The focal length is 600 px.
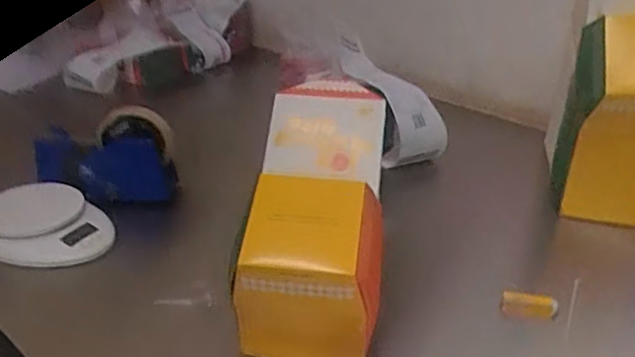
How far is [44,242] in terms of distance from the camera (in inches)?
24.70

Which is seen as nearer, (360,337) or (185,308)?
(360,337)

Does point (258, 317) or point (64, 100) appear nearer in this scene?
point (258, 317)

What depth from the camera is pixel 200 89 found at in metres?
1.26

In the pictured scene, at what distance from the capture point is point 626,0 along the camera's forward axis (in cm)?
64.0

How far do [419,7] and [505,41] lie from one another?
0.527 ft

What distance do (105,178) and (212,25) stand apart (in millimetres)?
641

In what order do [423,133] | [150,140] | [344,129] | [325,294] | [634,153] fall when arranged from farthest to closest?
[423,133] > [150,140] > [634,153] > [344,129] > [325,294]

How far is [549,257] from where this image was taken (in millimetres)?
832

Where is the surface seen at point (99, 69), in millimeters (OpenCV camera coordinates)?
(-416, -207, 1142)

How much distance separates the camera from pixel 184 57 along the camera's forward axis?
4.068 ft

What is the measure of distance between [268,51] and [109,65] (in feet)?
1.23

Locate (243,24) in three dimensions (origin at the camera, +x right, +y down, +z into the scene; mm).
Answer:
(-163, -338, 1313)

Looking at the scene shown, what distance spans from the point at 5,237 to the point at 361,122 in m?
0.39

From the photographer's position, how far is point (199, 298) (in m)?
0.58

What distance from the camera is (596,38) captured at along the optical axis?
63.4 centimetres

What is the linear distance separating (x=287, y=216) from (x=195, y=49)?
82.7cm

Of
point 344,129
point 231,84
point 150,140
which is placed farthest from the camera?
point 231,84

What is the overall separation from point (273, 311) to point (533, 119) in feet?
2.50

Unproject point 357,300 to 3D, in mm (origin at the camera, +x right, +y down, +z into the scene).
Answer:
(30, 92, 453)

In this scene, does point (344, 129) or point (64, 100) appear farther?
point (64, 100)

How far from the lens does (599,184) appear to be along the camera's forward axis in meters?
0.69

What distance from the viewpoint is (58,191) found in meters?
0.71
